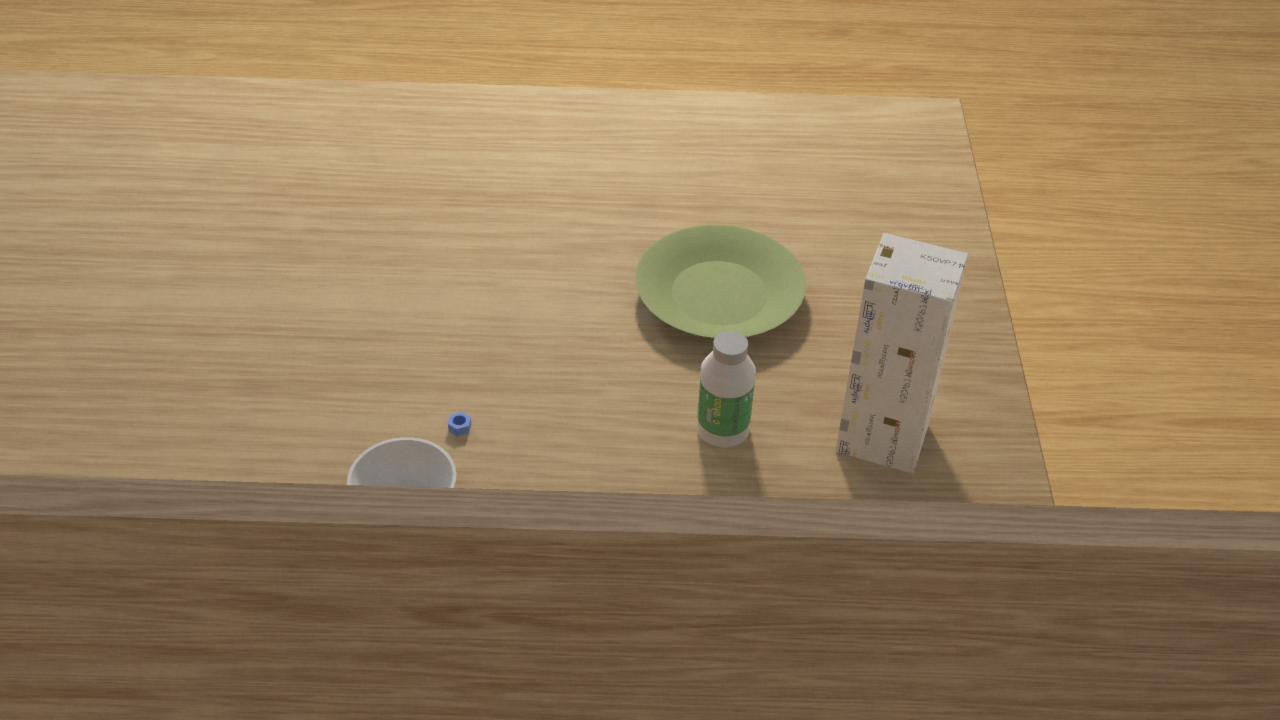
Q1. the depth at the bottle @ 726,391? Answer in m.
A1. 1.30 m

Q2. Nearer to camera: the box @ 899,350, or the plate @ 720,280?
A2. the box

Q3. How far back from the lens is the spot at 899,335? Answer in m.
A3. 1.23 m

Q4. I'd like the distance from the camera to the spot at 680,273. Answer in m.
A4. 1.52 m

